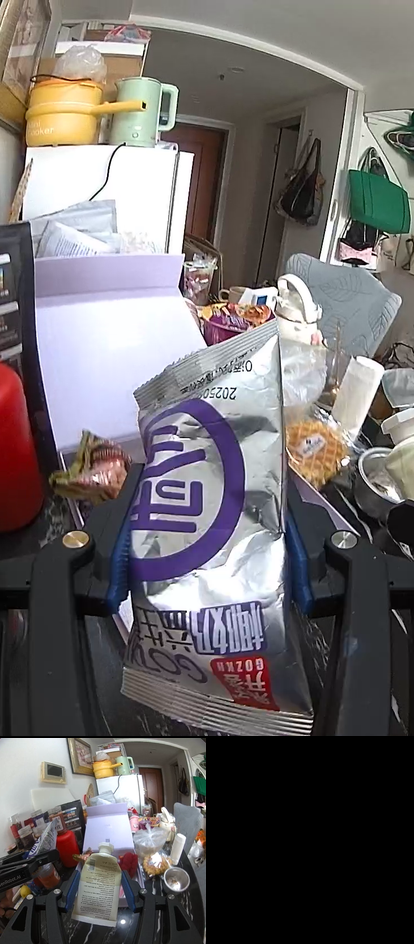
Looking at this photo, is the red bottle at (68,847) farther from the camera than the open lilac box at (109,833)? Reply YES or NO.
NO
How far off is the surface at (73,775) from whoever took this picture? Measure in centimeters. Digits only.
70.3
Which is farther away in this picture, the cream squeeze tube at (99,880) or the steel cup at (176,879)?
steel cup
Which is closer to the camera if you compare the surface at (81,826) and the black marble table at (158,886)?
black marble table at (158,886)
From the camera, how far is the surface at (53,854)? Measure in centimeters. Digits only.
14.0
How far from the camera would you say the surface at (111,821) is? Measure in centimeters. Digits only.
48.8
